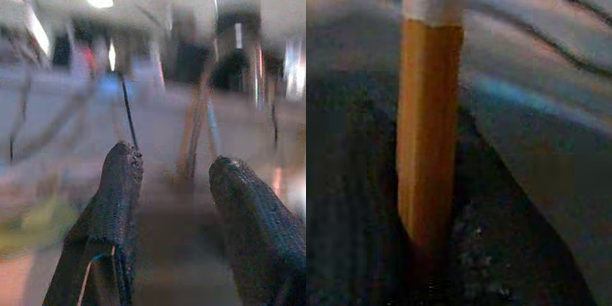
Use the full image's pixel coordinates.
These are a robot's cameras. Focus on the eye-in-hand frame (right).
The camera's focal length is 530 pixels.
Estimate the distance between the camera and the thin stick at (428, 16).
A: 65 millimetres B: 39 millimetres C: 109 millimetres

A: 65 millimetres

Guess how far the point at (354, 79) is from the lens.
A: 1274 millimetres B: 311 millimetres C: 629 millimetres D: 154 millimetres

B: 311 millimetres

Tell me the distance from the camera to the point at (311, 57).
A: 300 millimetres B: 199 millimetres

A: 300 millimetres

